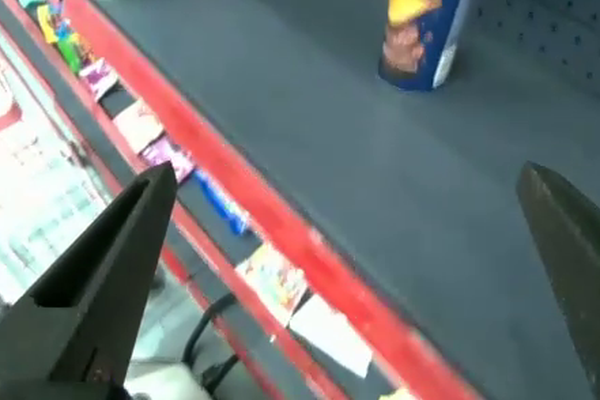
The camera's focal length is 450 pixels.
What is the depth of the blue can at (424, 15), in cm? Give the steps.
Actual span ≈ 5.8 cm
Endpoints: (388, 9), (463, 22)
Apparent span = √((463 - 388)² + (22 - 9)²) = 76 px
Depth = focal length × actual span / apparent span = 450 × 5.8 / 76 = 34.3 cm
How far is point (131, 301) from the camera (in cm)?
9.8
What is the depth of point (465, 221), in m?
0.337
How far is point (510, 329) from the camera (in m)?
0.293
